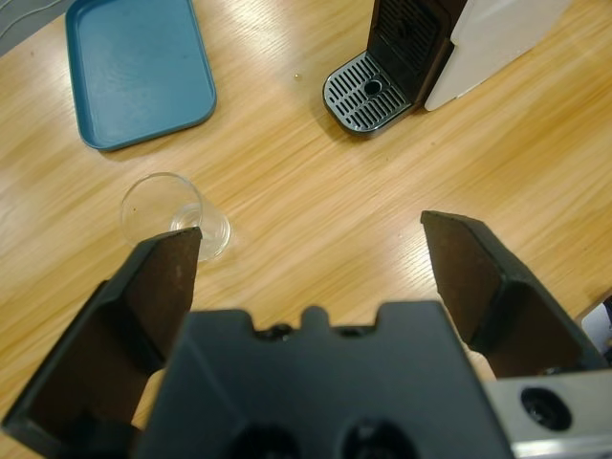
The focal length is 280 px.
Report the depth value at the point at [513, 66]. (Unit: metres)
The point at [513, 66] sits about 0.338 metres away.
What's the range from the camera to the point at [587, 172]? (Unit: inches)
Around 12.4 inches.
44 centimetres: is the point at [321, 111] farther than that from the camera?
nope
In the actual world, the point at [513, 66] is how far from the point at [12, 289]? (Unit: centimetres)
Close to 65.0 centimetres.
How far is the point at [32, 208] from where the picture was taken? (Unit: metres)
Depth: 0.333 metres.
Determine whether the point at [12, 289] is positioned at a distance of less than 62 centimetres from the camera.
yep
